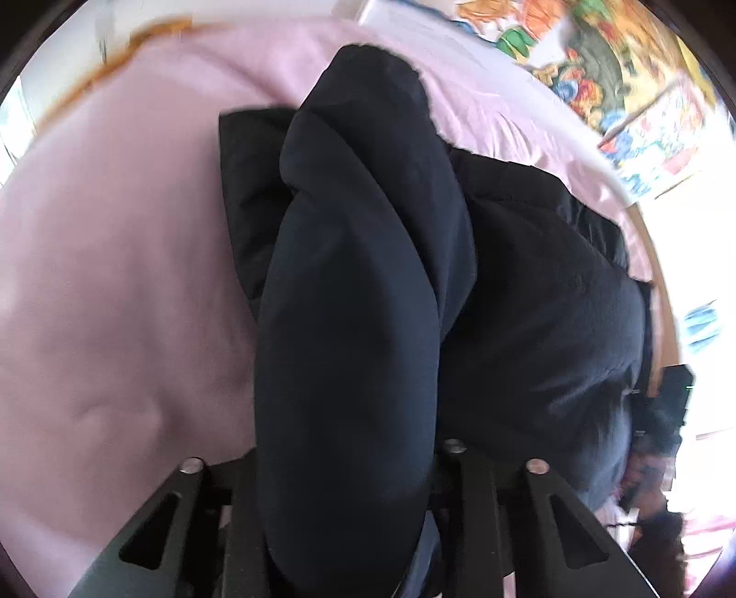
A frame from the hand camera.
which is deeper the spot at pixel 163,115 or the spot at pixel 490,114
the spot at pixel 490,114
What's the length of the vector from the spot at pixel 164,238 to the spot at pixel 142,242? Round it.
1 cm
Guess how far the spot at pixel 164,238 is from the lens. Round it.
10 cm
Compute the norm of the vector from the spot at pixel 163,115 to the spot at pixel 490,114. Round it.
32 cm
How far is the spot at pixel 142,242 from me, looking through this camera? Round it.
10 cm
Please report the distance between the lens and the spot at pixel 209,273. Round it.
11 cm
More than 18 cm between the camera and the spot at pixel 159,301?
no
